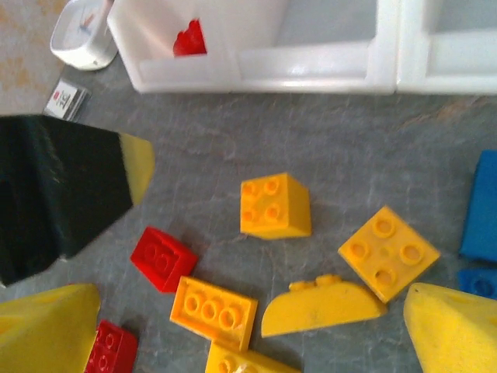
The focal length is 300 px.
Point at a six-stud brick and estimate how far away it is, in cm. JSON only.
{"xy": [213, 311], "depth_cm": 21.2}
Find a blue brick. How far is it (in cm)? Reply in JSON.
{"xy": [482, 205], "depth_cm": 13.2}
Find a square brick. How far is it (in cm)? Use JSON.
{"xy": [273, 205], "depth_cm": 17.3}
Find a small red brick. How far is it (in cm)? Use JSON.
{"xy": [162, 258], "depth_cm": 23.4}
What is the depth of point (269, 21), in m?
0.246
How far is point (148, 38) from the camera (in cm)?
29.3
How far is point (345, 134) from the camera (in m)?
0.208
